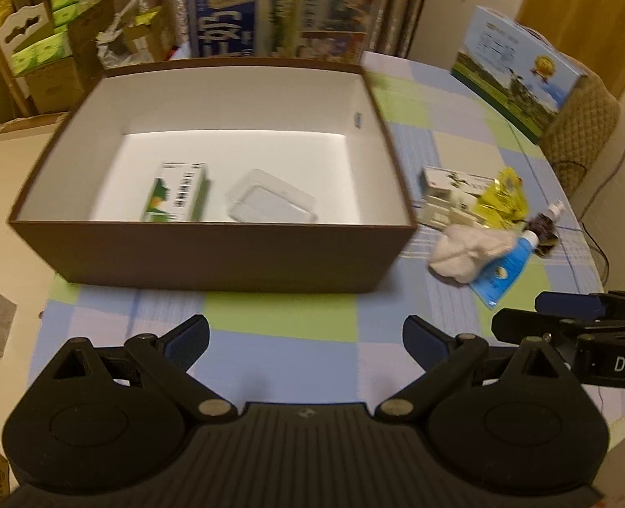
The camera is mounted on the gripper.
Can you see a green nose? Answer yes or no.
No
Where in the image do you see a brown box, and how far from the camera (in cm)?
(213, 262), 23.6 centimeters
